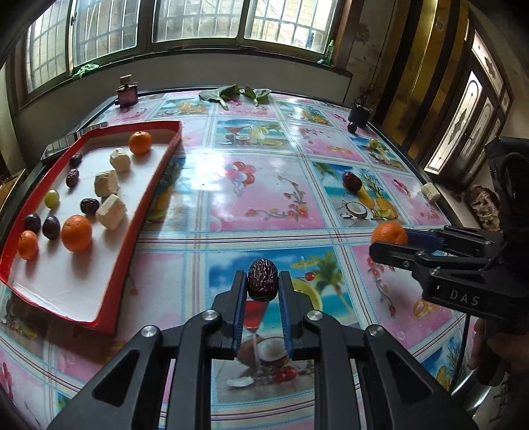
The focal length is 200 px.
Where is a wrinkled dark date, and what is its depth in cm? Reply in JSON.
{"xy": [263, 279], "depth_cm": 11.7}
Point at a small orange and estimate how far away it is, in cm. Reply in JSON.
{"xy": [140, 142], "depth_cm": 23.1}
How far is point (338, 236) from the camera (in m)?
0.211
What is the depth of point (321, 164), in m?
0.298
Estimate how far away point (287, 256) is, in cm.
18.6
